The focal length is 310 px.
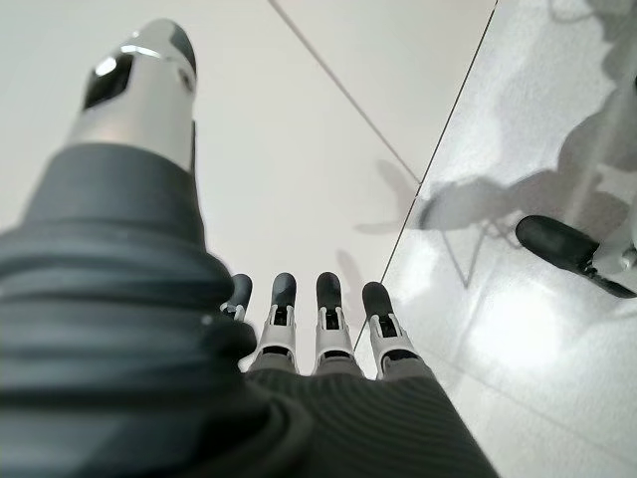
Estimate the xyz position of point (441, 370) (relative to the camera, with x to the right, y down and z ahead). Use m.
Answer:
(0.286, 0.298, 0.632)

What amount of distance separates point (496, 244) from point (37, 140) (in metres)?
0.687

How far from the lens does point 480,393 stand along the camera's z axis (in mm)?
600

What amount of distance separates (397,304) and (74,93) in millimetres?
664

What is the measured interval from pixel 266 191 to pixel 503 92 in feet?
1.984

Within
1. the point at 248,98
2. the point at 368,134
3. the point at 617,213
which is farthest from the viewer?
the point at 617,213

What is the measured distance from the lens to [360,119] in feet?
1.130

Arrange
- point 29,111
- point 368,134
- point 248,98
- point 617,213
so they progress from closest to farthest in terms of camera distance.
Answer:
point 29,111
point 248,98
point 368,134
point 617,213

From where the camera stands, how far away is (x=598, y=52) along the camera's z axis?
1.844ft

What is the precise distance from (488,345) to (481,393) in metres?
0.091

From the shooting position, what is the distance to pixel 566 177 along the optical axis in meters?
0.569

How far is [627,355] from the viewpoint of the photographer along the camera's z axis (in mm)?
514

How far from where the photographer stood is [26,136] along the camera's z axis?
13.4cm

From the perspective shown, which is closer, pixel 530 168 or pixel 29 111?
pixel 29 111

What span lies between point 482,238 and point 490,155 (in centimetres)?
16.3

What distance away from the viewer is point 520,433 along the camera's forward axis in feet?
1.860

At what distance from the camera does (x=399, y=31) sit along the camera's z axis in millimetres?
347

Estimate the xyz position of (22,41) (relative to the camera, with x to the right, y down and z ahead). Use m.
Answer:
(-0.106, -0.069, 0.124)

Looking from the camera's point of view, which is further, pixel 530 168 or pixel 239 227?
pixel 530 168

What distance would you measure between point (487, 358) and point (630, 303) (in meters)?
0.238

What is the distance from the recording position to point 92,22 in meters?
0.139

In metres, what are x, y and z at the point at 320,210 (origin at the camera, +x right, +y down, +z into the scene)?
(0.026, -0.011, 0.341)
